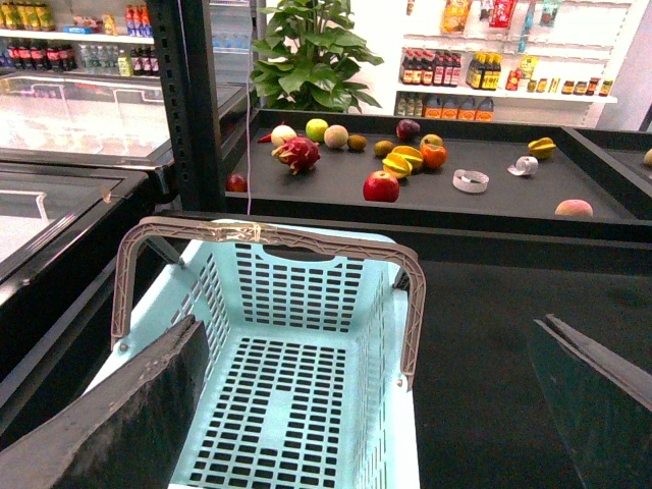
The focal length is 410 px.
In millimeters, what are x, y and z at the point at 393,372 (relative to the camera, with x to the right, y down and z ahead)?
(66, 119, 396)

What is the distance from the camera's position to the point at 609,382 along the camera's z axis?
74 millimetres

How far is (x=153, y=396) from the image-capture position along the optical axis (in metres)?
0.075

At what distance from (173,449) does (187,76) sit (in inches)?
31.75

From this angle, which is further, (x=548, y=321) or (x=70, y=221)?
(x=70, y=221)

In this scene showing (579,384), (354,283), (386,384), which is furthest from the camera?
(354,283)

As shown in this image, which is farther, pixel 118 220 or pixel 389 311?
pixel 118 220

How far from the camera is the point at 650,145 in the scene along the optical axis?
1.598 meters

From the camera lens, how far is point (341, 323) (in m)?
0.675

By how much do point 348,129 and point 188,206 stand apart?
2.881 ft

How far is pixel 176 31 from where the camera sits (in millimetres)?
709

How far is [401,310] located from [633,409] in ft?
1.275

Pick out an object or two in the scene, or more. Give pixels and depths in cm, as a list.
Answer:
- basket (296, 295): 65.7 cm

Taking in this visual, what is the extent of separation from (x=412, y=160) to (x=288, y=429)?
95.5 centimetres

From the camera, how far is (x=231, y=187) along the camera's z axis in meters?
1.059

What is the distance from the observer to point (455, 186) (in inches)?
48.59

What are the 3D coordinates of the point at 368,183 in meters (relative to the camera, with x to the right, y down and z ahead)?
(0.114, -0.177, 1.088)

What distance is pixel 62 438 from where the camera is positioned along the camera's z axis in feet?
0.200
